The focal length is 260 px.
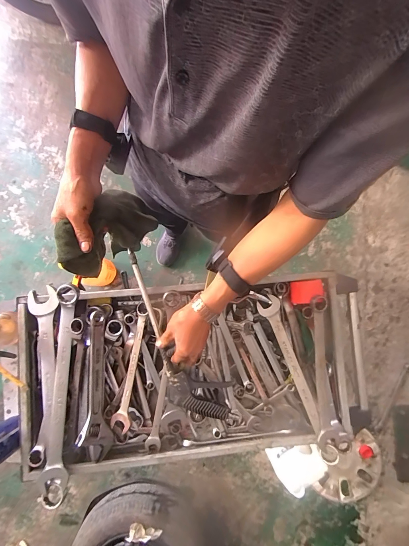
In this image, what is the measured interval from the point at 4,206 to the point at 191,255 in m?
0.910

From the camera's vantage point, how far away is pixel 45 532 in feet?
3.645

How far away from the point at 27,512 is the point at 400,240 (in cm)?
205.5

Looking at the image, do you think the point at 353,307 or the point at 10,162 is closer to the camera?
the point at 353,307

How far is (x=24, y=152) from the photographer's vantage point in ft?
4.186

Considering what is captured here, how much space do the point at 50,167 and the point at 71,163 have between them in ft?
3.655

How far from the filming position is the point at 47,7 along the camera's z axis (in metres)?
1.356

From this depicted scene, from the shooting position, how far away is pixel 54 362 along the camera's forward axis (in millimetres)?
502

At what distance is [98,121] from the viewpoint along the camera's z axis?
0.388 m

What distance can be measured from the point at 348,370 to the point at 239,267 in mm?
351

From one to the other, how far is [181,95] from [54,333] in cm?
46.7

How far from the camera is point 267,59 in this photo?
179 millimetres

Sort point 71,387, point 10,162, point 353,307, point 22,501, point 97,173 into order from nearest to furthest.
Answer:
point 97,173, point 71,387, point 353,307, point 22,501, point 10,162

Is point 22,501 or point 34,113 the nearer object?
point 22,501

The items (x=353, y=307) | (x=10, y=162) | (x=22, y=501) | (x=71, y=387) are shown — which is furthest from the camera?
(x=10, y=162)

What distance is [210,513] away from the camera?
1.196 meters

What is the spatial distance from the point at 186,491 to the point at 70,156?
1399 millimetres

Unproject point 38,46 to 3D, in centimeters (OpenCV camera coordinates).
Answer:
(-85.9, -117.3, 136.6)

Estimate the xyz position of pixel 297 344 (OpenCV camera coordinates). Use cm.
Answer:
(19.4, 15.0, 55.2)

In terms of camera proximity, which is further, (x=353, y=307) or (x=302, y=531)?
(x=302, y=531)

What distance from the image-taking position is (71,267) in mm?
409

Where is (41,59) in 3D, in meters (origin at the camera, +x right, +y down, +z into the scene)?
(-0.834, -1.090, 1.348)

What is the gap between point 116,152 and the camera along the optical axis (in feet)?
1.444
